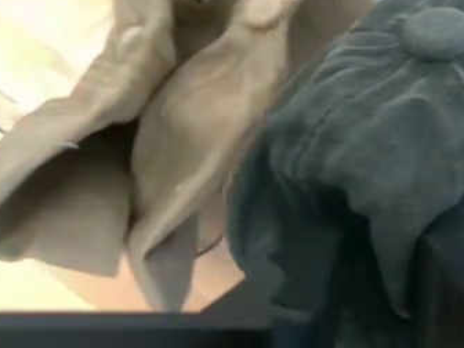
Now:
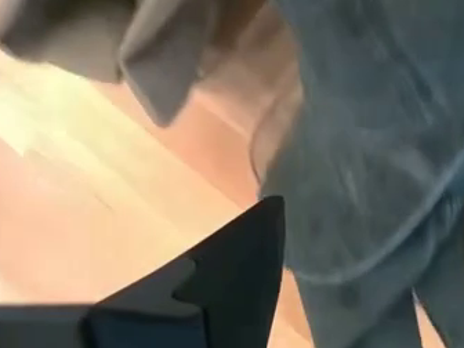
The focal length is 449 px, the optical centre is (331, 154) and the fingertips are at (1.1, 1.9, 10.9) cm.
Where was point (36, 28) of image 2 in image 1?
[15, 215]
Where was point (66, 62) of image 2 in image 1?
[51, 254]
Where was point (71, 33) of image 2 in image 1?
[56, 217]
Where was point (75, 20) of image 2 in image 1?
[63, 199]
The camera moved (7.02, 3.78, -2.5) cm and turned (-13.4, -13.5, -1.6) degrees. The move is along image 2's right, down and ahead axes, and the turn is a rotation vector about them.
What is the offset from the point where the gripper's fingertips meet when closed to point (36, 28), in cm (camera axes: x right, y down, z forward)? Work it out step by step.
Match in image 1: (15, 215)
Lens distortion: small
With the camera's turn undone = (15, 215) rotated by (13.4, 13.5, 1.6) degrees = (154, 102)
Shift in x = 154 - 36 = 118 px
Pixels from centre = 154 - 331 = -177 px
Depth = (focal length * move right - pixels from centre * move ahead) / shift = (449 * 7.02 - (-177) * (-2.5)) / 118 = (3151.98 - 442.5) / 118 = 2709.48 / 118 = 23.0 cm
Right of the camera ~ -15.3 cm
Down from the camera ~ -6.6 cm
From the fingertips = (right, down, depth) - fingertips = (-15.3, -6.6, 23.0) - (1.1, 1.9, 10.9) = (-16.4, -8.5, 12.1) cm
Between the fingers? no
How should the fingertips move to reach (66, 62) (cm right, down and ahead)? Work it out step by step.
Match in image 1: (51, 254)
Lens distortion: small
With the camera's turn undone = (51, 254) rotated by (13.4, 13.5, 1.6) degrees = (185, 137)
Shift in x = 185 - 66 = 119 px
Pixels from centre = 185 - 331 = -146 px
Depth = (focal length * move right - pixels from centre * move ahead) / shift = (449 * 7.02 - (-146) * (-2.5)) / 119 = (3151.98 - 365) / 119 = 2786.98 / 119 = 23.4 cm
Right of the camera = (x - centre x) * depth / focal length = (66 - 331) * 23.4 / 449 = -13.8 cm
Down from the camera = (y - centre y) * depth / focal length = (62 - 154) * 23.4 / 449 = -4.8 cm
From the fingertips = (right, down, depth) - fingertips = (-13.8, -4.8, 23.4) - (1.1, 1.9, 10.9) = (-14.9, -6.7, 12.5) cm
Between the fingers? no
